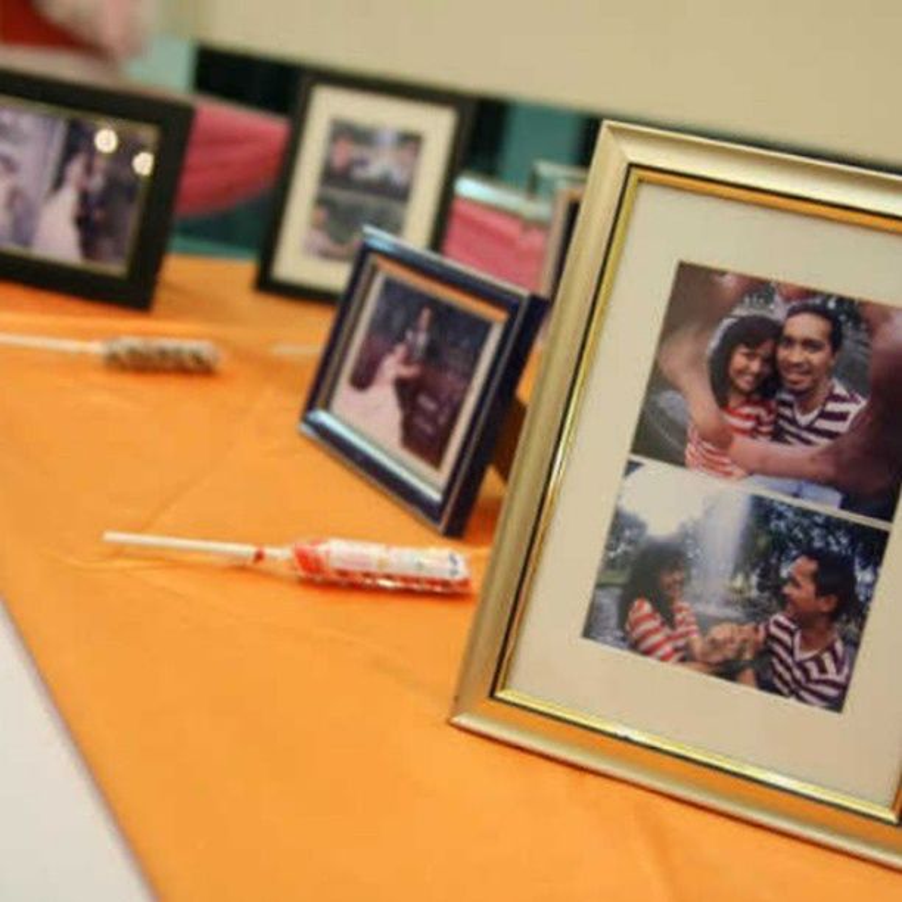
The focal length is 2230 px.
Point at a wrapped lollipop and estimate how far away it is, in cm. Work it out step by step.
Position in the image: (330, 562)
Edge pixels: (103, 538), (469, 577)
Apparent span = √((469 − 103)² + (577 − 538)²) = 368 px
True span ≈ 15.2 cm
Distance = focal length × true span ÷ apparent span = 2230 × 15.2 ÷ 368 = 92.1 cm
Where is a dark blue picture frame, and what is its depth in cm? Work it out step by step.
Position in the image: (488, 389)
Edge pixels: (420, 516), (435, 254)
Apparent span = √((435 − 420)² + (516 − 254)²) = 262 px
True span ≈ 12.1 cm
Distance = focal length × true span ÷ apparent span = 2230 × 12.1 ÷ 262 = 103.0 cm
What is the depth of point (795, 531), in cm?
80.9
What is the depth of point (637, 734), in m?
0.81
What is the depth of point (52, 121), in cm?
132.2
